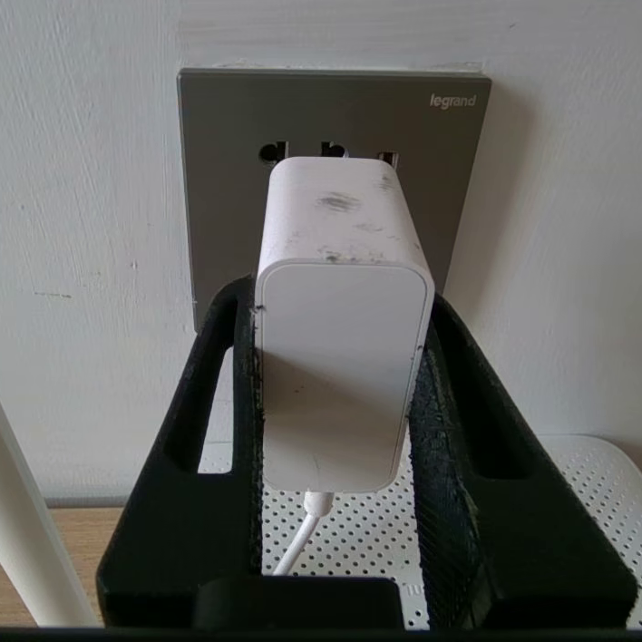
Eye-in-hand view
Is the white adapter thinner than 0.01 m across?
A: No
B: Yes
A
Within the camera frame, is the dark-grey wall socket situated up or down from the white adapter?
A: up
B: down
A
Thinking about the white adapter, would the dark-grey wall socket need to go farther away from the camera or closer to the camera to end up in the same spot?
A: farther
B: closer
B
